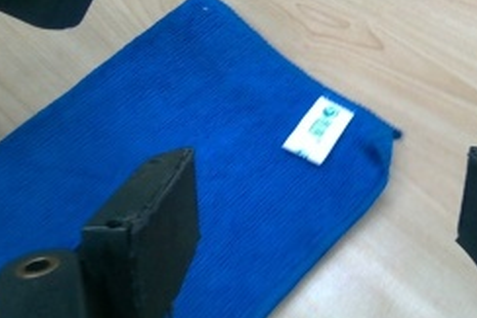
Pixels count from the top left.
(1) What width must the gripper clear to close on the white tag located at (313,137)?
Solution: 0.8 in wide.
